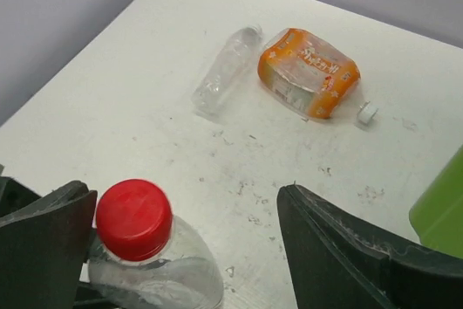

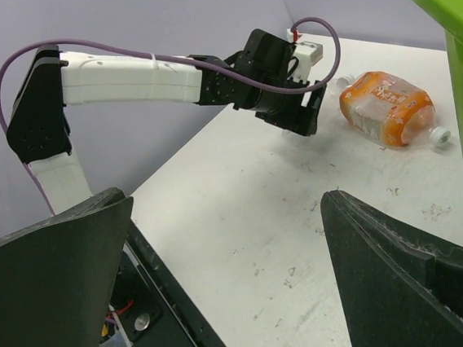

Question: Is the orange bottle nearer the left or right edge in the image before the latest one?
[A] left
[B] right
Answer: B

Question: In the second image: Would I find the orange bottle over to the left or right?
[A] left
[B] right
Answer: B

